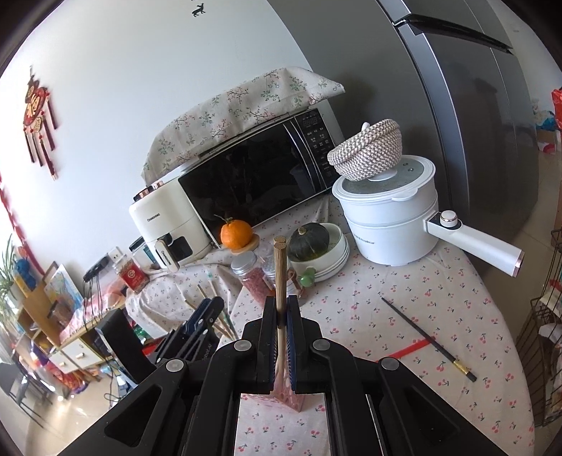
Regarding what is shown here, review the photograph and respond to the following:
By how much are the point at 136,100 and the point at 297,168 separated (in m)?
0.794

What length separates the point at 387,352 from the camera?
0.283 meters

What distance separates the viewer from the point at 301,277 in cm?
44.3

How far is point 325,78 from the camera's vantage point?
1.567 feet

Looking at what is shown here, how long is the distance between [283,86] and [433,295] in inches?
23.52

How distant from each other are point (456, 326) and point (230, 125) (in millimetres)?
652

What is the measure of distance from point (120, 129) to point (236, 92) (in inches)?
25.81

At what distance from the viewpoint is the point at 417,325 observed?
0.292 metres

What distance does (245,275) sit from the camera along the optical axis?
1.457ft

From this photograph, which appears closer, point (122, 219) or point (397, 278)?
point (397, 278)

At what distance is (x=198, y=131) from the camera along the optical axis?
0.509 meters

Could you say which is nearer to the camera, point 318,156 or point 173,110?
point 318,156

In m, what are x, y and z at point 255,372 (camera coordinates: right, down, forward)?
(-0.009, 0.050, 0.064)

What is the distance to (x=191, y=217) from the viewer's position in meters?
0.698

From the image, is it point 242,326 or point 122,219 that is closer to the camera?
point 242,326

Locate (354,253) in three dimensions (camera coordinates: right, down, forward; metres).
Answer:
(0.185, 0.063, 0.535)

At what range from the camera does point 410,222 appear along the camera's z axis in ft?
1.168

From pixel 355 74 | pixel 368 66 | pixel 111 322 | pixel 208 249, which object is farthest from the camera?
pixel 208 249

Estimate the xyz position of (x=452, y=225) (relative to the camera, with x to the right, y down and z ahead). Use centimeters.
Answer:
(29.4, -1.1, 29.6)

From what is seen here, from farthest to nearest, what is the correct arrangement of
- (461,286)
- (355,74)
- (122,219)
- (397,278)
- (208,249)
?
(122,219)
(208,249)
(355,74)
(397,278)
(461,286)

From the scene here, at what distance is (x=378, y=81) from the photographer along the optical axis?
18.62 inches

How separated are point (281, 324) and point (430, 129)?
551 mm

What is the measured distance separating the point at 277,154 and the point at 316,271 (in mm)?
330
